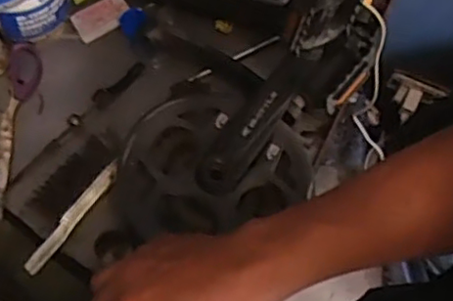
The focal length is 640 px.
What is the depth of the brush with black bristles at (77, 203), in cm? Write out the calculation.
Edges: (116, 158), (24, 269)
Real size ≈ 13.7 cm
Apparent size = √((116 - 24)² + (269 - 158)²) = 144 px
Depth = focal length × real size / apparent size = 640 × 13.7 / 144 = 60.9 cm
